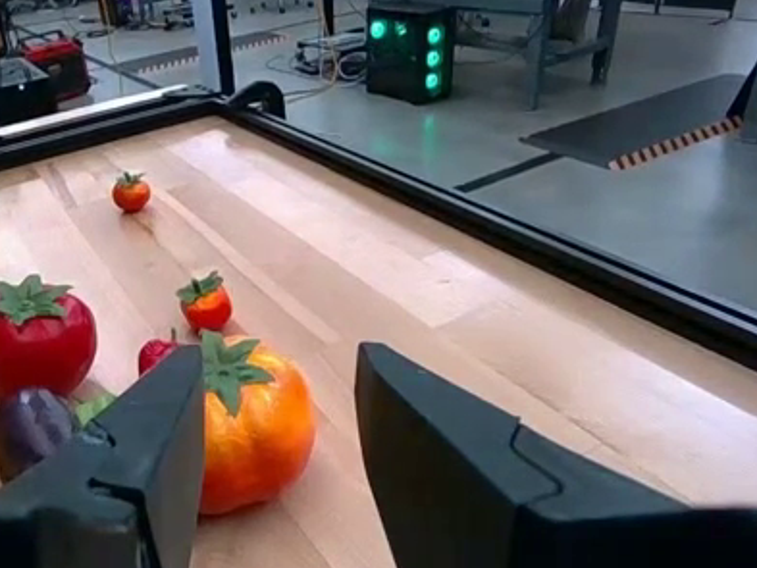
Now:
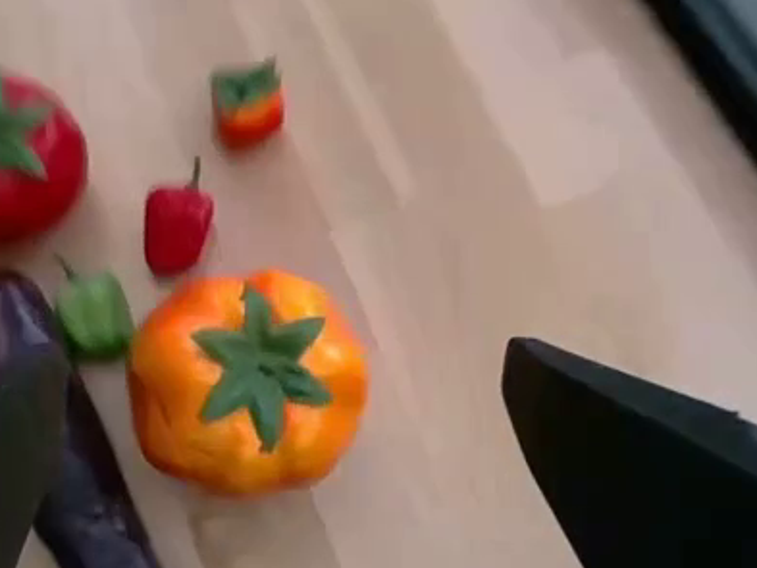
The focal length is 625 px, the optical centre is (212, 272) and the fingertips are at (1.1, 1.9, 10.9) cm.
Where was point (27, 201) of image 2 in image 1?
[54, 335]
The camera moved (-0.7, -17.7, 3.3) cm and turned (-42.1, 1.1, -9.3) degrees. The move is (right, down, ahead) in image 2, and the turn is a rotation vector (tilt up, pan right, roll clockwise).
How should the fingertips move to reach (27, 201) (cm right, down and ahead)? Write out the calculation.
Same point in image 1: (54, 335)
Lens distortion: small
Without the rotation = (54, 335) rotated by (42.1, -1.1, 9.3) degrees = (34, -227)
Parallax in y = -227 - 201 = -428 px
Pixels from centre = -227 - 272 = -499 px
Depth = (focal length · move down - pixels from centre · move ahead) / parallax = (625 · (-17.7) - (-499) · 3.3) / (-428) = (-11062.5 - (-1646.7)) / (-428) = -9415.8 / (-428) = 22.0 cm
Right of the camera = (x - centre x) · depth / focal length = (27 - 212) · 22.0 / 625 = -6.5 cm
Down from the camera = (y - centre y) · depth / focal length = (201 - 272) · 22.0 / 625 = -2.5 cm
Offset = (right, down, depth) - fingertips = (-6.5, -2.5, 22.0) - (1.1, 1.9, 10.9) = (-7.6, -4.4, 11.1) cm
Between the fingers? no
